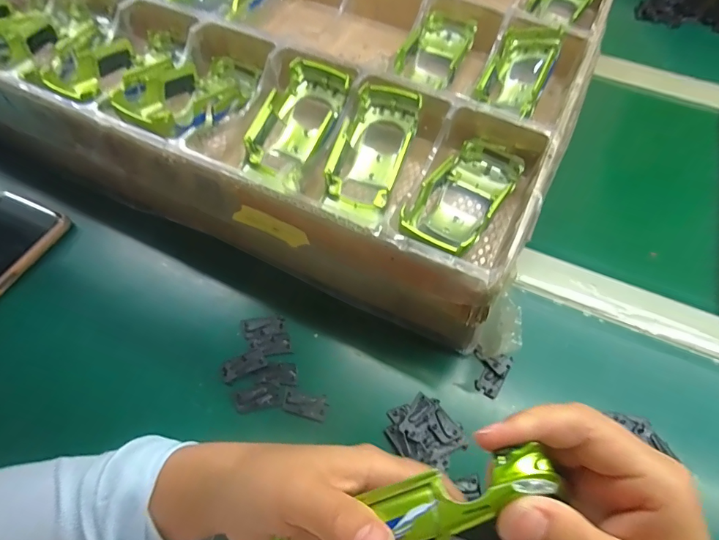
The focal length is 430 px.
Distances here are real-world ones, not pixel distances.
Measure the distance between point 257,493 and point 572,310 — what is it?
292 mm

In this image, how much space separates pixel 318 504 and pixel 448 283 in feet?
0.494

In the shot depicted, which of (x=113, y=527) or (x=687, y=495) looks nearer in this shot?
(x=687, y=495)

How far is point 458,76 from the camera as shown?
1.473 ft

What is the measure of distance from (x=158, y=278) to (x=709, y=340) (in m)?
0.465

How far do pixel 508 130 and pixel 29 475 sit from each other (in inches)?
15.31

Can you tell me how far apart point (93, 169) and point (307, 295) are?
0.410 metres

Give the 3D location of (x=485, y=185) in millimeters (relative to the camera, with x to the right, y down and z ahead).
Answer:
(102, -68, 344)

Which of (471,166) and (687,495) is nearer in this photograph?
(687,495)

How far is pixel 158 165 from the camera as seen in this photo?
32.6 cm

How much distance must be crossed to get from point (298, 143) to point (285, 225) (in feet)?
0.307

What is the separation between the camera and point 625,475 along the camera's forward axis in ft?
0.476

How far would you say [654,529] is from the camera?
0.140m

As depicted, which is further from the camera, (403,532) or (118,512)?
(118,512)

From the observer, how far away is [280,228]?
0.316 metres

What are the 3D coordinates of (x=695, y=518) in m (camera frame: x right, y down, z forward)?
(0.113, 0.083, 0.140)

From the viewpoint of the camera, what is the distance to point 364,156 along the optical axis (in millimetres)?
360

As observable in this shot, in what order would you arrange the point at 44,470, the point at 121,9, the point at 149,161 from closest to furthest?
the point at 44,470 < the point at 149,161 < the point at 121,9

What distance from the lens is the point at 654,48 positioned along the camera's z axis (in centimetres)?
71.7

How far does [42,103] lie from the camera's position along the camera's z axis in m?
0.342

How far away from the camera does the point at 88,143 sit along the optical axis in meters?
0.345

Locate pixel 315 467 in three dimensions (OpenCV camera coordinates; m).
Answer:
(-0.020, 0.089, 0.192)

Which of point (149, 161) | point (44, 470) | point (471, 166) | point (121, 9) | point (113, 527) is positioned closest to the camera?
point (113, 527)
